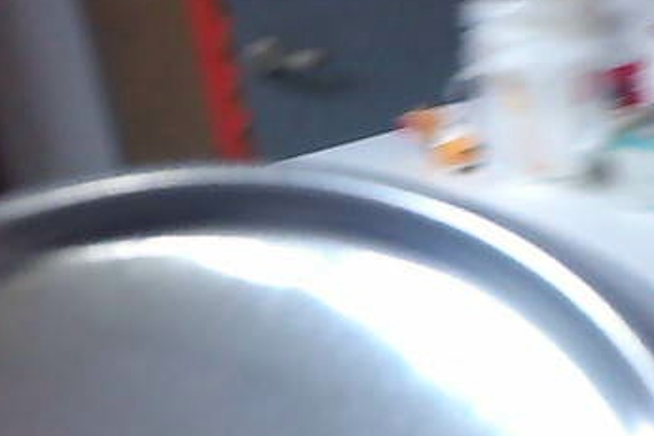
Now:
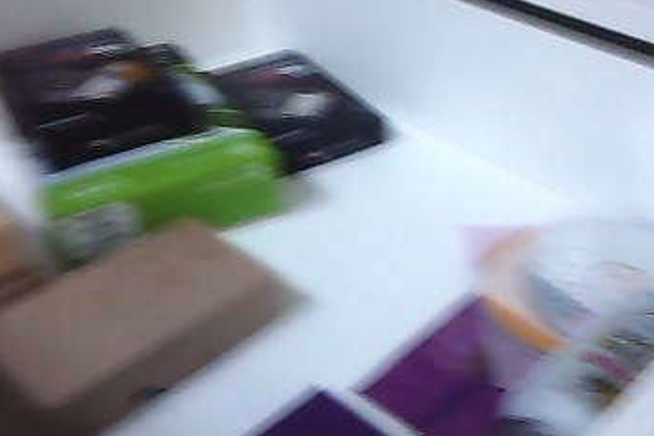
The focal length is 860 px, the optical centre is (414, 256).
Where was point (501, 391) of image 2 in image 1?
out of view
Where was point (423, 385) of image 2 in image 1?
out of view
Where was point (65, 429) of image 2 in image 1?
out of view
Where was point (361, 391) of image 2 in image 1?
out of view
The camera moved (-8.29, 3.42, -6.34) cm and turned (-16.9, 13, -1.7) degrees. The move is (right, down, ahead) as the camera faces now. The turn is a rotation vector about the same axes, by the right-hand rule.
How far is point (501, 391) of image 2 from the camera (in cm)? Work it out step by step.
In image 1: out of view, so can't triangulate
Depth by eye ~ 45.1 cm
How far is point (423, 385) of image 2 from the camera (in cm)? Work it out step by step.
In image 1: out of view, so can't triangulate
Depth by eye ~ 45.4 cm
